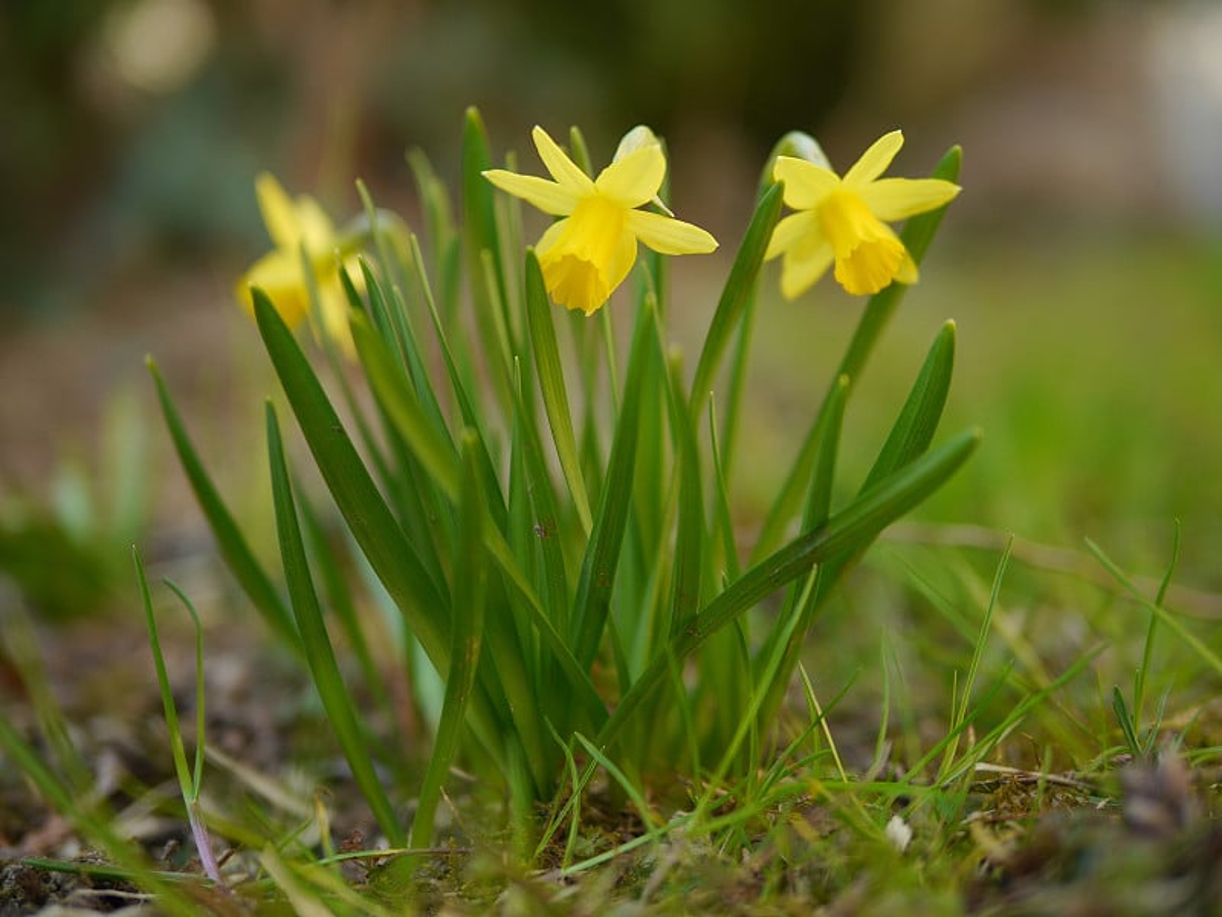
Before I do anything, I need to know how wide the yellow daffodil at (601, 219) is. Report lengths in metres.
0.056
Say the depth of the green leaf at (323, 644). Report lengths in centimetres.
37.4
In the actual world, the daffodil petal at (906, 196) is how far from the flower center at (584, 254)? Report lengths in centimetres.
8.3
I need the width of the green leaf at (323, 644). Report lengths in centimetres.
0.6
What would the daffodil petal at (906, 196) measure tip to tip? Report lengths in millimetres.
24
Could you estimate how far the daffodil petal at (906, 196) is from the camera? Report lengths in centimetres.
36.4
